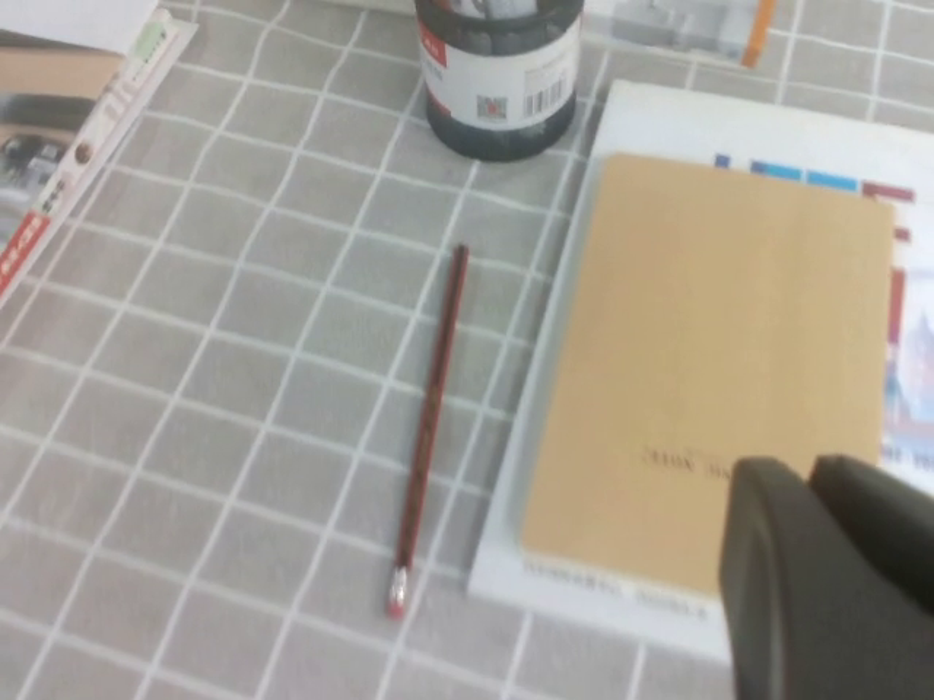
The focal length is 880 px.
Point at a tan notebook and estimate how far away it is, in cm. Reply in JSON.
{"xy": [724, 339], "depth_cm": 40.0}
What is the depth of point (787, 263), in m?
0.42
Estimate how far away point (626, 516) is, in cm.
36.5
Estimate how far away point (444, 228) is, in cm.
46.6
